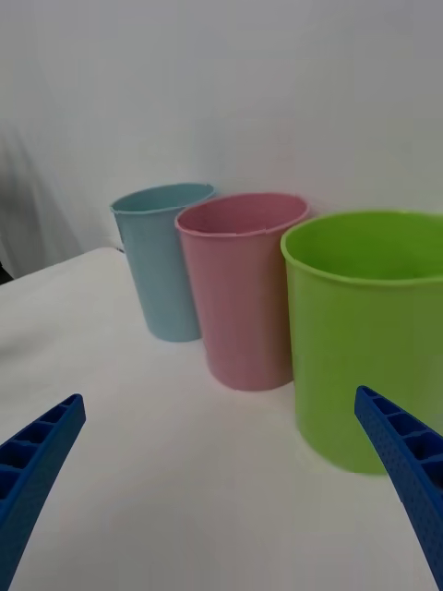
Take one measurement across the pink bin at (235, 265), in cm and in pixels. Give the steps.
True size ≈ 26.4 cm
Edge pixels: (242, 194), (242, 389)
Apparent size = 389 − 194 = 195 px
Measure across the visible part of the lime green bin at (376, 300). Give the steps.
True size ≈ 26.2 cm
Edge pixels: (362, 211), (362, 471)
Apparent size = 471 − 211 = 260 px
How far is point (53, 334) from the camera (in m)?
0.67
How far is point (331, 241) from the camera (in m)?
0.39
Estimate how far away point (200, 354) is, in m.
0.56
